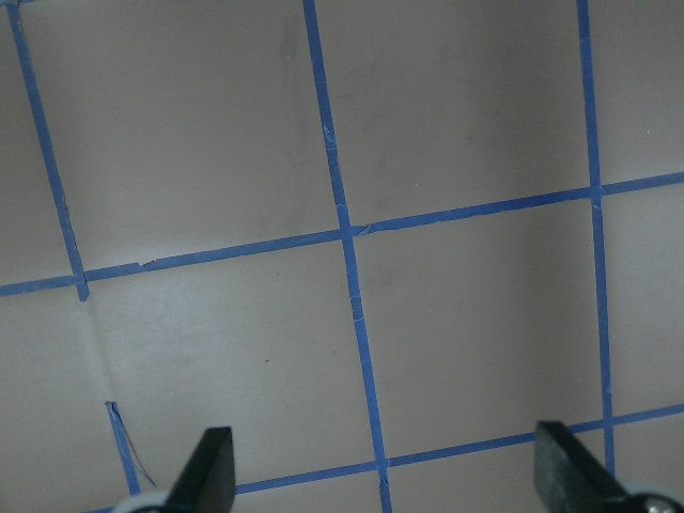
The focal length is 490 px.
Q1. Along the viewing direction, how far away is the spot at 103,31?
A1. Around 0.413 meters.

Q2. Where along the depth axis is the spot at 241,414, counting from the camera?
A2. Around 0.482 meters.

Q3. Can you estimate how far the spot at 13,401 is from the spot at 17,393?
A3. Around 0.009 meters.

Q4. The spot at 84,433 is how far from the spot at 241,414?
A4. Around 0.150 meters.

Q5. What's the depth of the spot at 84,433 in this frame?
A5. Around 0.474 meters.

